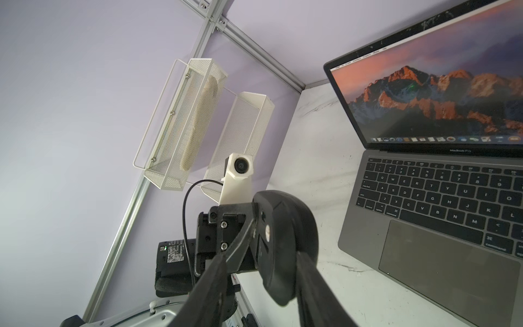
> If a portrait-mode effect kept the foreground crisp and blurred the background, which of the laptop located at 425,241 or the black mouse located at 285,241 would end up blurrier?
the laptop
> Suppose a depth-based mist overlay is applied to the picture. Which of the black mouse located at 285,241 or the laptop located at 425,241 would be hidden more by the mist?
the laptop
> If you kept only the pixel columns with index below width / 2, would the laptop located at 425,241 still be visible?
no
